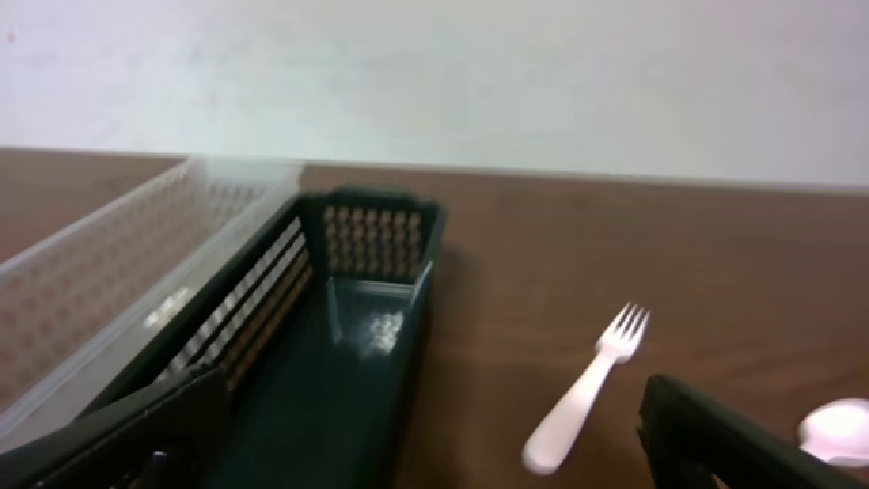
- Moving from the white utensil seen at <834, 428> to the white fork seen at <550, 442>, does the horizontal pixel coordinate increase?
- No
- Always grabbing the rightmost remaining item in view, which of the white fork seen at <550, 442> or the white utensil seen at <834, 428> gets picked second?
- The white fork
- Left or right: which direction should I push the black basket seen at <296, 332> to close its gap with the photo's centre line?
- Right
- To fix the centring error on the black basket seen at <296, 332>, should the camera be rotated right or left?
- Left
